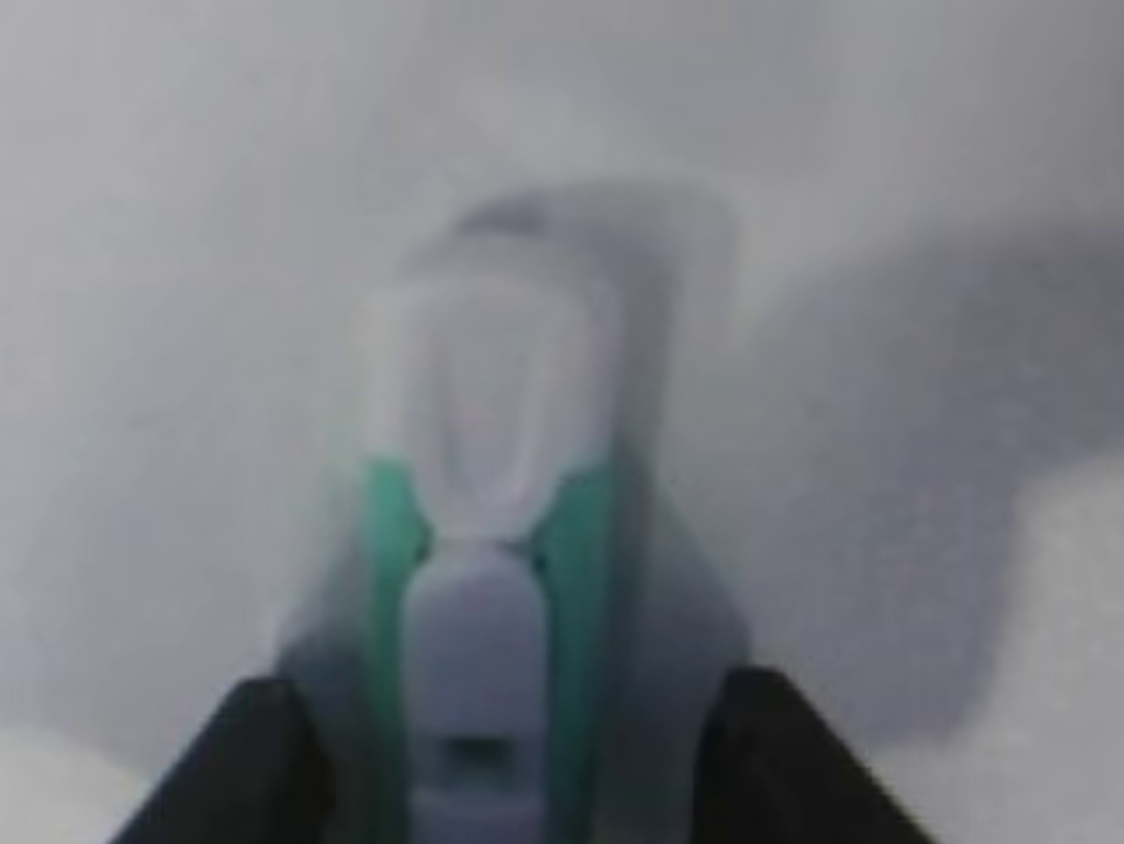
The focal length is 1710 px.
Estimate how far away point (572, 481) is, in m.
0.105
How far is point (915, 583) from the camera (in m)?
0.116
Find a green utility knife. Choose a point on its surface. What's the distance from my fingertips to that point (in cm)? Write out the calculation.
Where the fingertips would meet: at (494, 727), depth ≈ 12.1 cm
Green utility knife: at (498, 327), depth ≈ 10.4 cm
Forward = object depth - fingertip depth = 10.4 - 12.1 = -1.7 cm
Right of the fingertips ≈ 0.0 cm
Down from the fingertips ≈ -2.8 cm
Total distance = √(forward² + right² + down²) = √((-1.7)² + 0.0² + (-2.8)²) = 3.3 cm
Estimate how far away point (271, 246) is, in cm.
11.0
